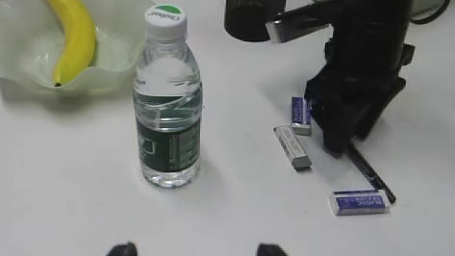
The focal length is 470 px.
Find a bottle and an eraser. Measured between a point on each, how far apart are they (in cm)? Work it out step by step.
Bottle: pixel (166, 82), depth ≈ 36.5 cm
Eraser: pixel (348, 202), depth ≈ 43.2 cm
Gap across the image ≈ 19.1 cm
Depth gap = 43.2 - 36.5 = 6.7 cm
Total distance = √(gap across the image² + depth gap²) = √(19.1² + 6.7²) = 20.2 cm
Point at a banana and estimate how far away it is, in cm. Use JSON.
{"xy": [79, 28], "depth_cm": 57.4}
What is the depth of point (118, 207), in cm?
43.6
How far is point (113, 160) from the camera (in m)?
0.476
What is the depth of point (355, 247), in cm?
41.0
